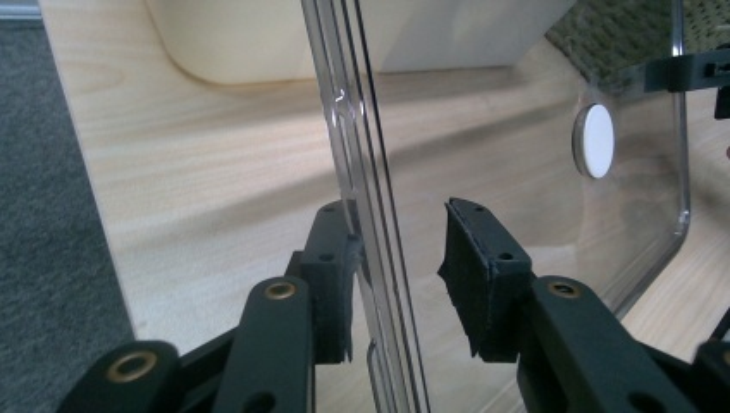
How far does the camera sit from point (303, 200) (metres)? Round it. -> 0.17 metres
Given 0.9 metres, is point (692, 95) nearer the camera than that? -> yes
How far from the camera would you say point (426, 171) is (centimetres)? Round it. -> 20 centimetres
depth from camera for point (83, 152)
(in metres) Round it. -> 0.14 metres
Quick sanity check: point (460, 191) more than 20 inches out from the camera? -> no
